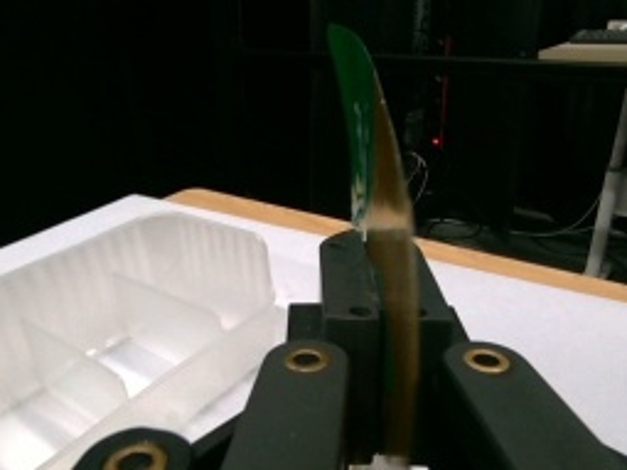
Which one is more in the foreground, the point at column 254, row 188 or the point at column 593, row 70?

the point at column 593, row 70

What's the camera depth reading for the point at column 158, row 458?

about 0.057 m

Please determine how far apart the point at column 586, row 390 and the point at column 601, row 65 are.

about 0.839 m

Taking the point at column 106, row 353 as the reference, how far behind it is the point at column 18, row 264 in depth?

about 0.168 m

